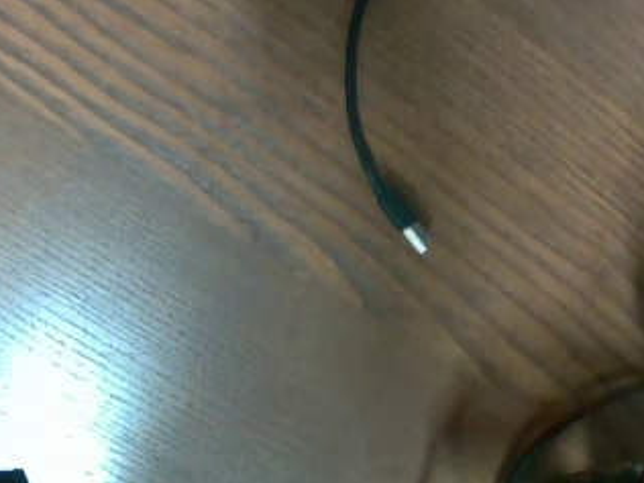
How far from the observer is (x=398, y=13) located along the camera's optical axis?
0.289m

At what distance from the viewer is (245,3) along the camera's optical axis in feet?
0.909

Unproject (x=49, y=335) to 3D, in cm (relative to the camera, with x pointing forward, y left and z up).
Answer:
(28.3, 11.8, -4.1)

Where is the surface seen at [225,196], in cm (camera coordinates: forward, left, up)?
(28.7, 4.2, 1.9)

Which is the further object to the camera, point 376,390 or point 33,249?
point 376,390

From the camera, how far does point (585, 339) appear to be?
0.326 m

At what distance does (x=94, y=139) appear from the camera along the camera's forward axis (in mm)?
274

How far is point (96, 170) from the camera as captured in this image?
10.87 inches

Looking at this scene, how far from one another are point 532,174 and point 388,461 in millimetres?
153

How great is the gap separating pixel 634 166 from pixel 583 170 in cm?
2.6

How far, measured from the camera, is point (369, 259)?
0.989ft

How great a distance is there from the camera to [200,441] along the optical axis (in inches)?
11.84

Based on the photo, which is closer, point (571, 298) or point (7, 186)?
point (7, 186)

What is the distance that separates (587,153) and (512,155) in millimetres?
38

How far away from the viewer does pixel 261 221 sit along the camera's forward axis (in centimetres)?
29.1

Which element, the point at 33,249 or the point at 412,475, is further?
the point at 412,475

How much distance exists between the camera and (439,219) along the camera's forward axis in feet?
0.999

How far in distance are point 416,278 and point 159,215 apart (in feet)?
0.390

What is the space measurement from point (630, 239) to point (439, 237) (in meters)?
0.097

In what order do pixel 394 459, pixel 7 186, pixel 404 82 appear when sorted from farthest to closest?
pixel 394 459 > pixel 404 82 > pixel 7 186

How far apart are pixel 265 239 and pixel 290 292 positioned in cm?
2.7

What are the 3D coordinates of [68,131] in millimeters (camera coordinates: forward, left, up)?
(272, 104, 45)

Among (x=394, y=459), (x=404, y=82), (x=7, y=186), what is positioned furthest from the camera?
(x=394, y=459)
